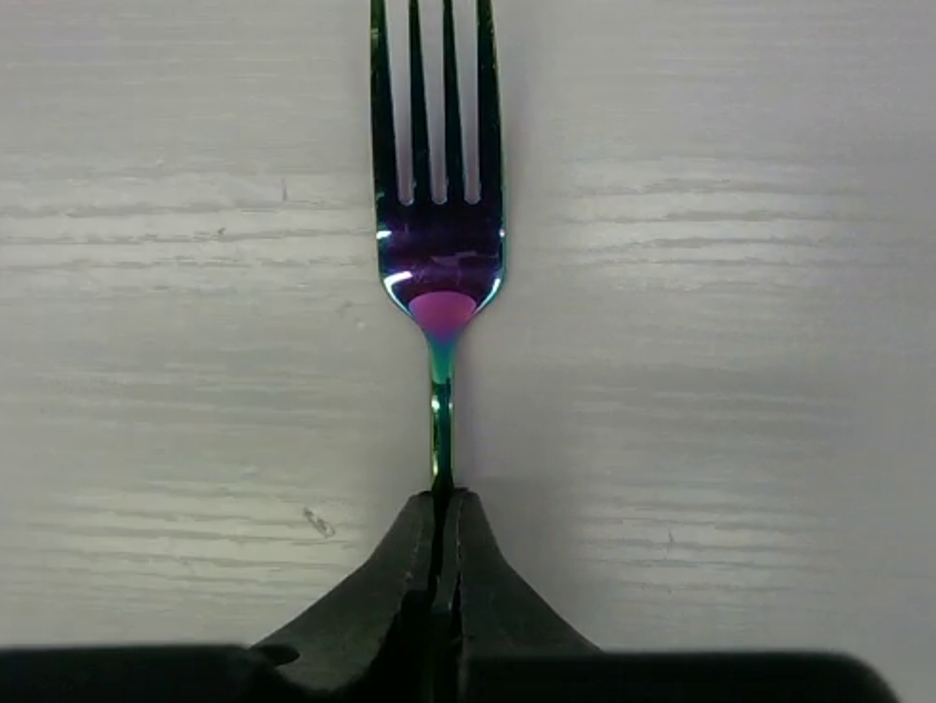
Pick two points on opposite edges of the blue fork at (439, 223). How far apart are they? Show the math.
Physical size ≈ 2.3 cm
Edges: (377, 226), (503, 221)
Size in pixels = √((503 - 377)² + (226 - 221)²) = 126 px
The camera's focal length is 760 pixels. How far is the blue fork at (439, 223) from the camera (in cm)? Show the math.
Depth = focal length · physical size / size in pixels = 760 · 2.3 / 126 = 13.9 cm
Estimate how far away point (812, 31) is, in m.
0.14
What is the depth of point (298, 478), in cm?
15.4
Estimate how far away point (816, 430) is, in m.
0.15
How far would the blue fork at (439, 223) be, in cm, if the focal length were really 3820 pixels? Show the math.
Depth = focal length · physical size / size in pixels = 3820 · 2.3 / 126 = 69.7 cm
